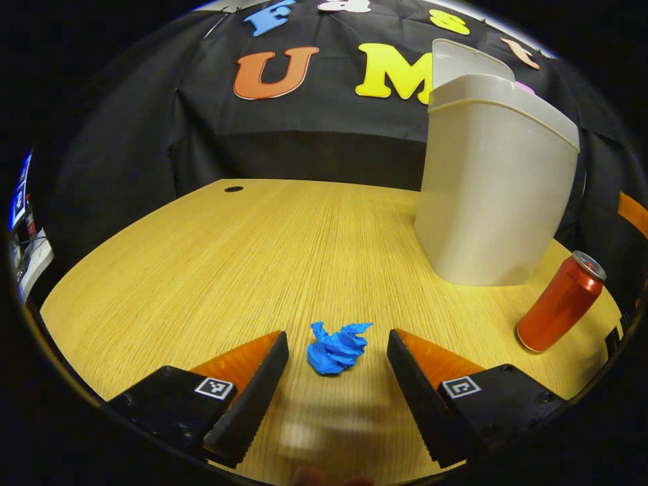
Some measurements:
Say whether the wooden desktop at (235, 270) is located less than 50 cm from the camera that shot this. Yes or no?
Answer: yes
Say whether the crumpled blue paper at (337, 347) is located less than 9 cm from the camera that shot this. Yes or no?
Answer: no
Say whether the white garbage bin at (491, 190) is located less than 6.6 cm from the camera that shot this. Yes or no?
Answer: no
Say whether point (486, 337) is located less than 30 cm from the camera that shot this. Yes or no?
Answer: yes
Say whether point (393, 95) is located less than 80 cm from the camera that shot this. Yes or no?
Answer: yes
